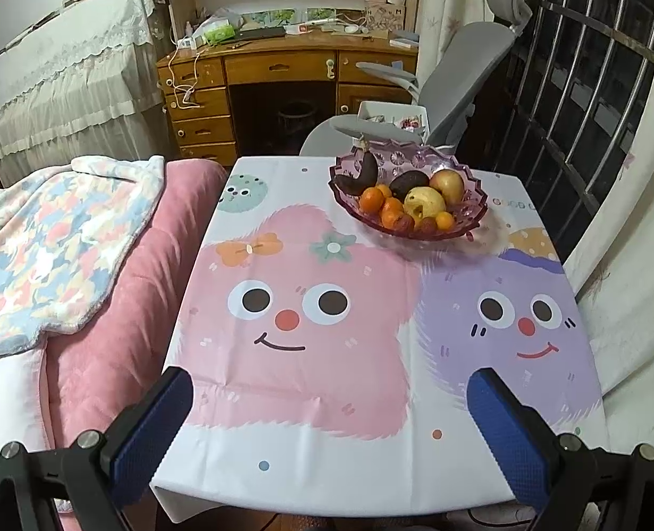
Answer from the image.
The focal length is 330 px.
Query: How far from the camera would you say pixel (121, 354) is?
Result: approx. 0.551 m
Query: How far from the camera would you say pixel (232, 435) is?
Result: approx. 0.351 m
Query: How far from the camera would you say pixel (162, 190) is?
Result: approx. 0.819 m
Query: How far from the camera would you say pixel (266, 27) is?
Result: approx. 1.379 m
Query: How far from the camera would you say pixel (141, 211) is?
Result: approx. 0.765 m
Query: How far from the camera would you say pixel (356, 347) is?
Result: approx. 0.427 m
